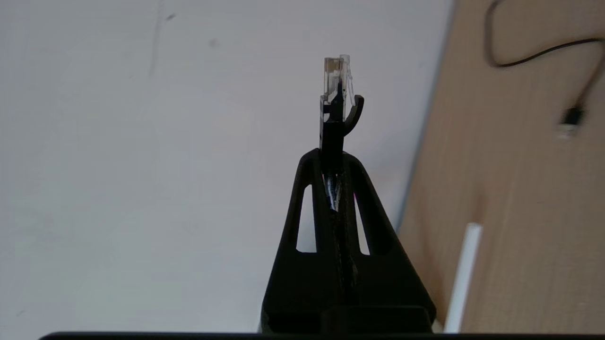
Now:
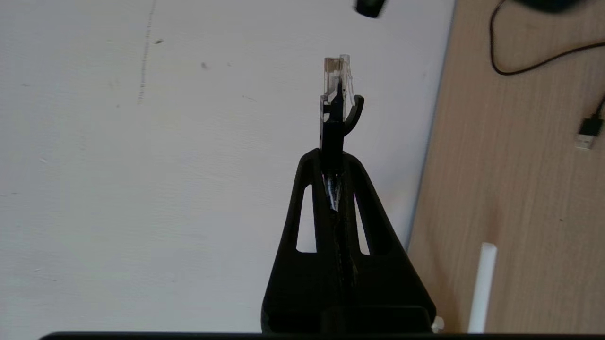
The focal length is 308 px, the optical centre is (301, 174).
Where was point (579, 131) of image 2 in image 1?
[563, 121]
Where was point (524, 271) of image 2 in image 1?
[505, 249]
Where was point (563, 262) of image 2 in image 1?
[540, 241]
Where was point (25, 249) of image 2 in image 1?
[40, 210]
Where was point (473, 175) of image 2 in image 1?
[463, 161]
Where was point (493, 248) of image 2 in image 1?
[478, 228]
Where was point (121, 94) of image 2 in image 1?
[133, 67]
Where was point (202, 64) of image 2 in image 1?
[211, 41]
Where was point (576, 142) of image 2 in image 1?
[560, 131]
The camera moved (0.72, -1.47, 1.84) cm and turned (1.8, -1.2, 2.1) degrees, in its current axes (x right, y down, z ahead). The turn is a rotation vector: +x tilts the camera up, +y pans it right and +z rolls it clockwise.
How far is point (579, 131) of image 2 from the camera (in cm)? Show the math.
Match in image 1: (563, 121)
Lens distortion: too large to triangulate
Depth ≈ 30.8 cm
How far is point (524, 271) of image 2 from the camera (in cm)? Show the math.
Match in image 1: (505, 249)
Lens distortion: small
Without the rotation = (505, 249) rotated by (-1.8, 1.2, -2.1) degrees = (519, 253)
Shift in y = 253 − 271 = -18 px
Pixels from centre = 253 − 174 = 79 px
Depth = (focal length × move down − pixels from centre × move ahead) / shift = (308 × (-1.47) − 79 × 1.84) / (-18) = (-452.76 − 145.36) / (-18) = -598.12 / (-18) = 33.2 cm
